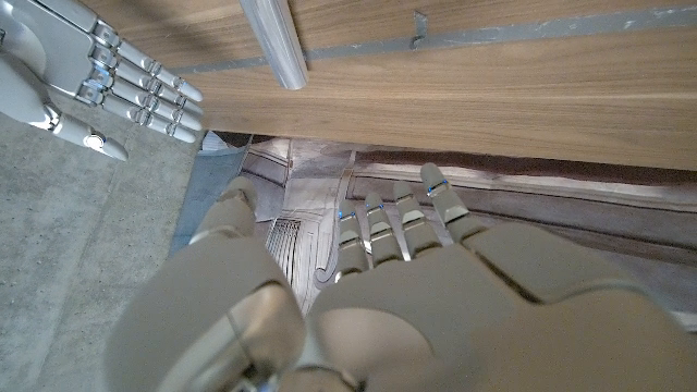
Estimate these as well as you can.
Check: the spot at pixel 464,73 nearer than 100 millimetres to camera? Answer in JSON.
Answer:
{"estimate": false}
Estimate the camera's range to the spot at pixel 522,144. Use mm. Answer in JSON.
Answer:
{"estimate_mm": 408}
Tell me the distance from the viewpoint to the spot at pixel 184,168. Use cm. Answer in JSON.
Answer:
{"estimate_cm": 84}
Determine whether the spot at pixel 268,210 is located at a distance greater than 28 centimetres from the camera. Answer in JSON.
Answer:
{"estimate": true}
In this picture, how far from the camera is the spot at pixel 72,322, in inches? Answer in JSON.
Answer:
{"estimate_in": 26}
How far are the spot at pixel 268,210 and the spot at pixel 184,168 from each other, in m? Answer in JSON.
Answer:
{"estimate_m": 0.40}
